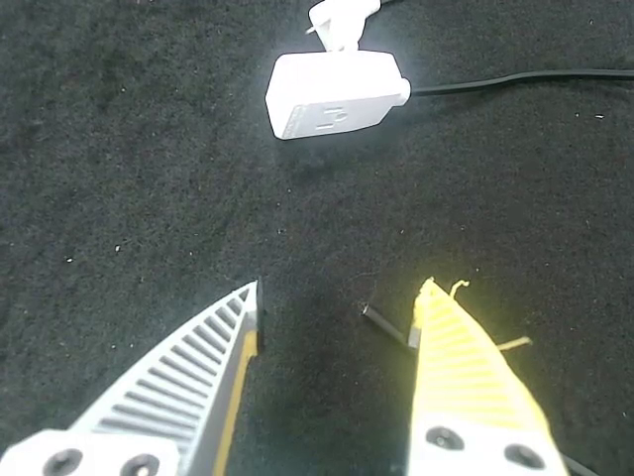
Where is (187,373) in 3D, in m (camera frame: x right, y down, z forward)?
(-0.024, 0.029, 0.091)

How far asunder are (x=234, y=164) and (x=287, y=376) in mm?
88

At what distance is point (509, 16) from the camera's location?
0.799ft

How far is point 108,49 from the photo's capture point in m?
0.197

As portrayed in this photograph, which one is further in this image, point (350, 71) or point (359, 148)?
point (359, 148)

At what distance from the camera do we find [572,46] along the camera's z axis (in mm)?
245

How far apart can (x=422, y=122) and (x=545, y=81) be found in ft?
0.251

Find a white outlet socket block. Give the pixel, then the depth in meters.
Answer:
[337, 93], 0.172 meters

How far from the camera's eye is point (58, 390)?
0.153 meters

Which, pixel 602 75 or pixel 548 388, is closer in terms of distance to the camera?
pixel 548 388

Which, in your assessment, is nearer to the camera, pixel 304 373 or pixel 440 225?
pixel 304 373

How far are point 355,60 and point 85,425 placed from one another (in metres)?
0.153

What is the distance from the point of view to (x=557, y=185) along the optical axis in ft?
0.704

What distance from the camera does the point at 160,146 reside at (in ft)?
0.613

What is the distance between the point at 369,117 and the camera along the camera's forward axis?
0.194 metres

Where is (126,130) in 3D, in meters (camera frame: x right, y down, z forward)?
(-0.074, -0.042, 0.187)

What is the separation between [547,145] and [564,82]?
0.136 ft

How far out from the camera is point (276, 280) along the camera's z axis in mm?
177
